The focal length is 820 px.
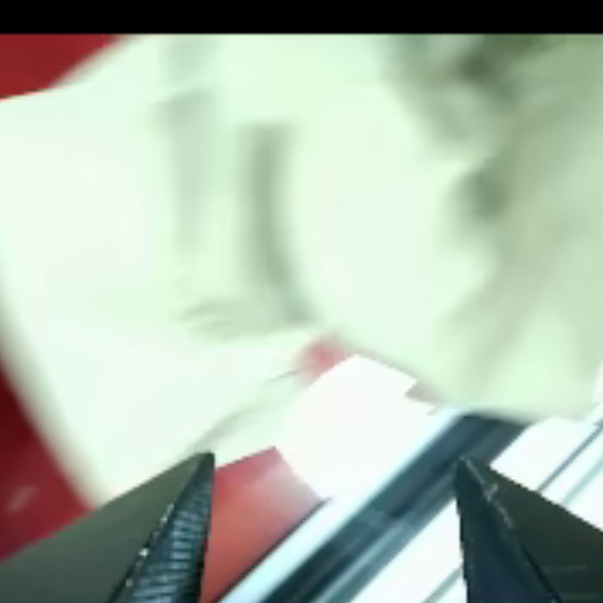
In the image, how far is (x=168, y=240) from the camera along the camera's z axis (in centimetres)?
30.7

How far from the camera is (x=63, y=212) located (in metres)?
0.295

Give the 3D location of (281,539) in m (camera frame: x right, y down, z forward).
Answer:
(-0.009, 0.101, 0.341)

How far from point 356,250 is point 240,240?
47 millimetres

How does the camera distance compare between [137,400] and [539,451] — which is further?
[539,451]

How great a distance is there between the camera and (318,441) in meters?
0.348

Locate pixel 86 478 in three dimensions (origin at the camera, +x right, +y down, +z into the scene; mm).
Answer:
(-74, 61, 280)

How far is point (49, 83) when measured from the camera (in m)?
0.307

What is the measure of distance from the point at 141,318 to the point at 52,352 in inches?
1.33

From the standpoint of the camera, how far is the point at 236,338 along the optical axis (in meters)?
0.307

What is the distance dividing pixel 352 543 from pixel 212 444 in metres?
0.093

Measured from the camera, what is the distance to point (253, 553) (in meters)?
0.336

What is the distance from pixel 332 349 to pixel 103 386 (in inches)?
4.15

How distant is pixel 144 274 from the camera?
0.992 feet

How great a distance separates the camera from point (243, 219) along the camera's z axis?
31.7cm

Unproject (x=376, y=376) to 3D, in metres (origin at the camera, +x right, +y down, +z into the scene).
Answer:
(0.033, 0.033, 0.359)

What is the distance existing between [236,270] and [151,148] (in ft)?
0.183

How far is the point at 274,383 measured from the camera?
31.8 centimetres

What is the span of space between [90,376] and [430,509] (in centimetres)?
17.1
